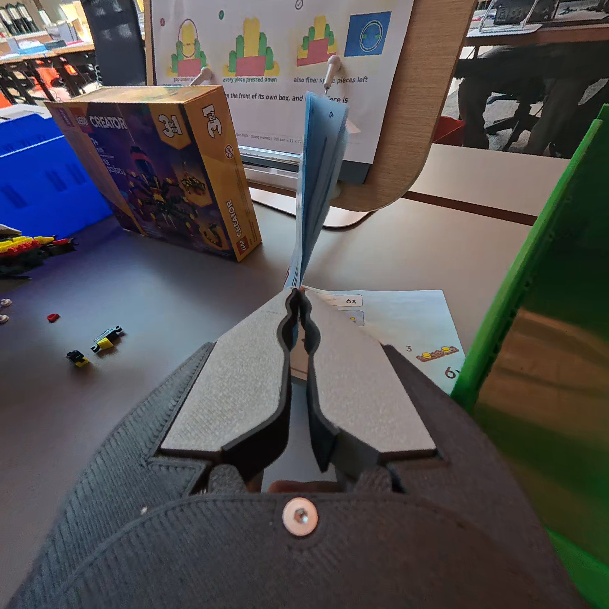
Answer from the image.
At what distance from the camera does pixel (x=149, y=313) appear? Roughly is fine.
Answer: 11 inches
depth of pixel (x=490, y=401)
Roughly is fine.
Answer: 7 inches
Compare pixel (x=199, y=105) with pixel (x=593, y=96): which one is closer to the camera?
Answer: Pixel (x=199, y=105)
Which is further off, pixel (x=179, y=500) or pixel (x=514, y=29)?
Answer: Pixel (x=514, y=29)
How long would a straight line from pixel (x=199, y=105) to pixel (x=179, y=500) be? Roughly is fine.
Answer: 10 inches
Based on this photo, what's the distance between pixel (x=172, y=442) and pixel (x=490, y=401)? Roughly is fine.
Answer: 7 inches
